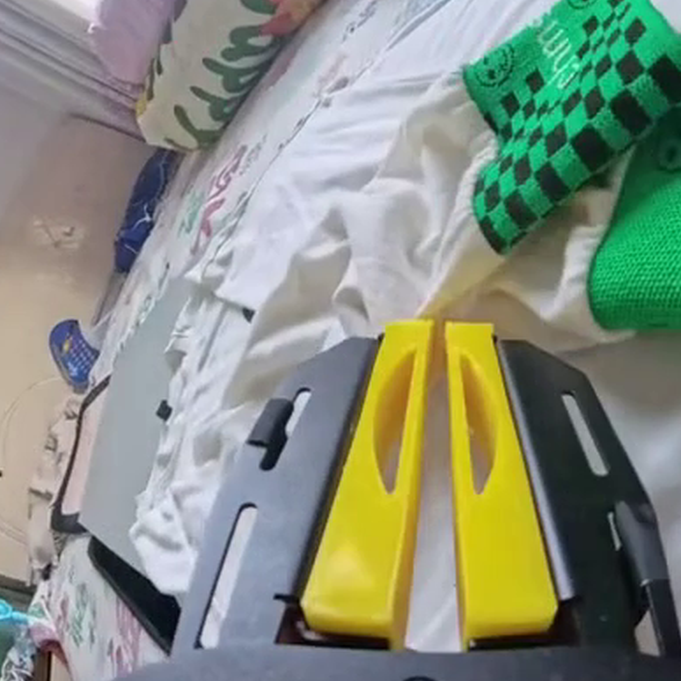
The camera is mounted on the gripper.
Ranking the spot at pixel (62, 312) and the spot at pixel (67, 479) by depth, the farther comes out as the spot at pixel (62, 312).
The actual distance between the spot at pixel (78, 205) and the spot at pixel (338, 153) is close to 260.0 centimeters.
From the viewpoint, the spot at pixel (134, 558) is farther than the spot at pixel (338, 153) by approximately 21.9 centimeters.
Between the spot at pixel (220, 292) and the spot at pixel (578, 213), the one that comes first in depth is the spot at pixel (578, 213).
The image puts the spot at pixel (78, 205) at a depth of 253.2 centimeters.
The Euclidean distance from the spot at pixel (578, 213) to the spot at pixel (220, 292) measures 51.9 centimeters.
